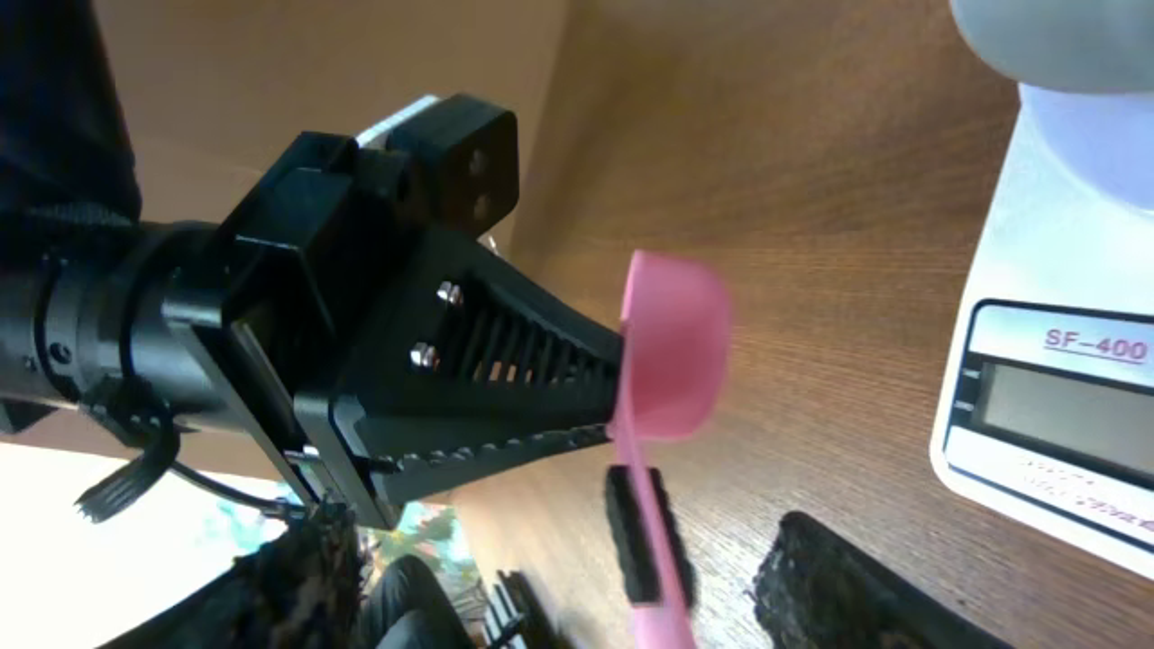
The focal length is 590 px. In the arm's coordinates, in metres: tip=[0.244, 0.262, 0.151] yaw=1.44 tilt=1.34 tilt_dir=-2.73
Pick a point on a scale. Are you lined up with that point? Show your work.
Scale: at (1043, 422)
Going straight down, the gripper lands at: (614, 543)
Gap right in the picture ≈ 0.006 m
Gap up in the picture ≈ 0.044 m
Picture right, in the arm's axes = (cos(yaw), sin(yaw)) = (cos(1.44), sin(1.44)) = (0.130, 0.991)
Picture up, in the arm's axes = (-sin(yaw), cos(yaw)) = (-0.991, 0.130)
Move = gap right × picture right + gap up × picture up = 0.006 × (0.130, 0.991) + 0.044 × (-0.991, 0.130) = (-0.043, 0.012) m
Goal = tip + move = (0.244, 0.262) + (-0.043, 0.012) = (0.201, 0.274) m
Distance to move = √((-0.043)² + 0.012²) = 0.045 m
Lined up (within 0.02 m)? 0.045 ≥ 0.02, so no
